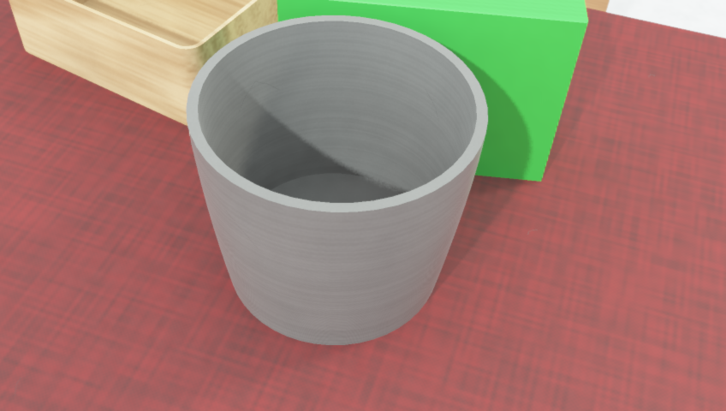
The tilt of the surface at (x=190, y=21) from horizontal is 0 deg.
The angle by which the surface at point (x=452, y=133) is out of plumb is 4 deg.
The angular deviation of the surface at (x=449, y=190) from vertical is 2 deg.
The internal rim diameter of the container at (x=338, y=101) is 98 mm.
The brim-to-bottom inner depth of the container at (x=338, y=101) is 78 mm.
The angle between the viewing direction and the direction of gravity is 43 deg.
